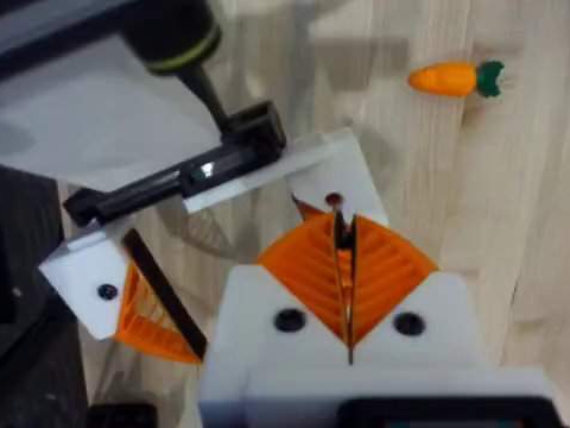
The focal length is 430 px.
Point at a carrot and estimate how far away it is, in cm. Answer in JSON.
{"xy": [450, 79], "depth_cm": 36.1}
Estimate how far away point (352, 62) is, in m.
0.372
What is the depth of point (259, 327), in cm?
13.5
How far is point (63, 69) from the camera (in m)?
0.104
